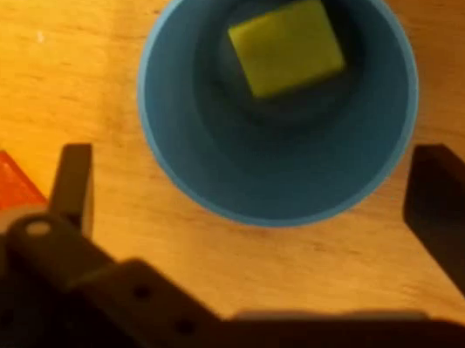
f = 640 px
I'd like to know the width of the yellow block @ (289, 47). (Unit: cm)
About 3.7cm, judging by the image.

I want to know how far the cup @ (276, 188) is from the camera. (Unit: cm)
It's 21.3cm away.

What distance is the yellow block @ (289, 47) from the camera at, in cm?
Depth: 24.3cm.

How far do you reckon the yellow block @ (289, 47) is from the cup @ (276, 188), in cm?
~6.0cm

